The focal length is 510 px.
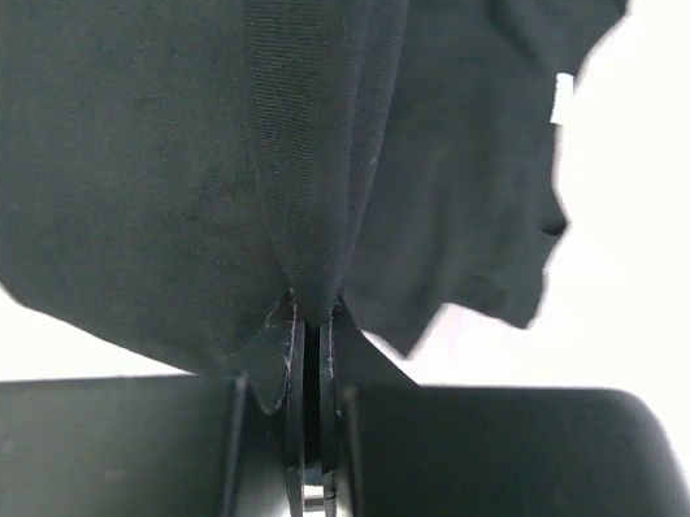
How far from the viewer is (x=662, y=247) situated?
35.0cm

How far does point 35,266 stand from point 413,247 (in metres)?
0.176

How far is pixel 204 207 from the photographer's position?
0.654ft

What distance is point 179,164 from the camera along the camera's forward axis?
0.647ft

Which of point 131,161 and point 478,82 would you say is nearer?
point 131,161

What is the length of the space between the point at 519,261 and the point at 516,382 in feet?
0.333

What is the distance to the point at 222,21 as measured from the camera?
0.187 metres

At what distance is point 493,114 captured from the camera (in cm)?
26.4

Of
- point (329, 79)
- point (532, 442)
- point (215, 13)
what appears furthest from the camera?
point (215, 13)

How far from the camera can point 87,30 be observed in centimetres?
18.5

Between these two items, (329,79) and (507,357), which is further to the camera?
(507,357)

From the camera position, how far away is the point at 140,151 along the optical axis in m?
0.196

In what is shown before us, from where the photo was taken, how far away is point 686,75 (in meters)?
0.307

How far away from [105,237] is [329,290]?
12.1cm

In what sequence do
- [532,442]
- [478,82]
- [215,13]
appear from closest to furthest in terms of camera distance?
[532,442]
[215,13]
[478,82]

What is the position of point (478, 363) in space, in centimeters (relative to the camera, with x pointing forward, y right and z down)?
(33.1, 8.6, 6.7)

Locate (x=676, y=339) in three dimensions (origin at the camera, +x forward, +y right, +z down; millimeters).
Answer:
(389, 248, 61)

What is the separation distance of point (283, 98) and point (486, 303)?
0.208 m

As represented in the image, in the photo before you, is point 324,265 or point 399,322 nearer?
point 324,265

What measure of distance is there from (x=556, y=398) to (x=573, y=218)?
0.309 meters

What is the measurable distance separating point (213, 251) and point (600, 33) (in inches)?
9.29

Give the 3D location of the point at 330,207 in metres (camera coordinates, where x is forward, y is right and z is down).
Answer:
(0.129, -0.004, -0.013)

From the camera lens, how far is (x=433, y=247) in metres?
0.270
